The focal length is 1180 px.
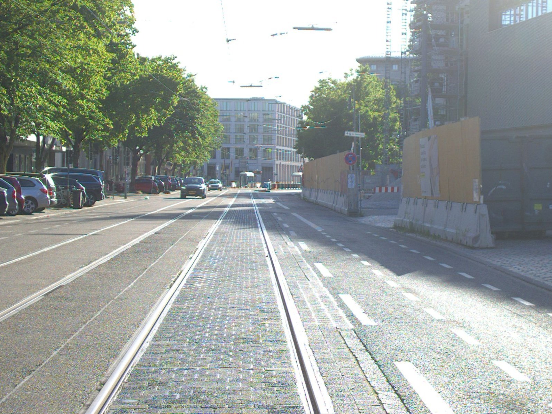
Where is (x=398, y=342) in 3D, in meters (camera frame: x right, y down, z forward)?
(1.16, 1.27, 11.12)

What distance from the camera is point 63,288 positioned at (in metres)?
15.4

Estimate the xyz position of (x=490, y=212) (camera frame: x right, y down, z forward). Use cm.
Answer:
(490, 11, 2700)

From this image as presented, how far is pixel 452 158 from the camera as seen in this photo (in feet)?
105

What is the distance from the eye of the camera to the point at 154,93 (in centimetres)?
6655

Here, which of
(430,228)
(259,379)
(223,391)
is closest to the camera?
(223,391)

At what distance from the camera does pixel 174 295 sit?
14.9m

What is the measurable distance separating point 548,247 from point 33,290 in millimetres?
14933

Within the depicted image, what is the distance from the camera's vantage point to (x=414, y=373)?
360 inches

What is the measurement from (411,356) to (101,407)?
3.43 metres

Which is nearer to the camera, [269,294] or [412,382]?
[412,382]

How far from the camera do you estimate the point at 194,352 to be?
10104 millimetres

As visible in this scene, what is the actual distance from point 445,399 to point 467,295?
788 cm

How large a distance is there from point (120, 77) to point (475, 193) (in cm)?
3851

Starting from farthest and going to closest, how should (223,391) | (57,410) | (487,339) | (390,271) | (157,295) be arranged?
(390,271) → (157,295) → (487,339) → (223,391) → (57,410)

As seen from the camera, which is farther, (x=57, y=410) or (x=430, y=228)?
(x=430, y=228)

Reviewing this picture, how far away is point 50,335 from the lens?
11.0 meters

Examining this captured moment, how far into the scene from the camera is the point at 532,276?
64.7ft

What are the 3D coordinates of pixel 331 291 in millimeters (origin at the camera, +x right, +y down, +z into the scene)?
(755, 1135, 16000)

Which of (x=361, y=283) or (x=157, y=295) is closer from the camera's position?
(x=157, y=295)

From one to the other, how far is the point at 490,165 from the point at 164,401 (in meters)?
20.0

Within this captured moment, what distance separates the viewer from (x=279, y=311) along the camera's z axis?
13.4m

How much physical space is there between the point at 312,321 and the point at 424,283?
5.47 metres
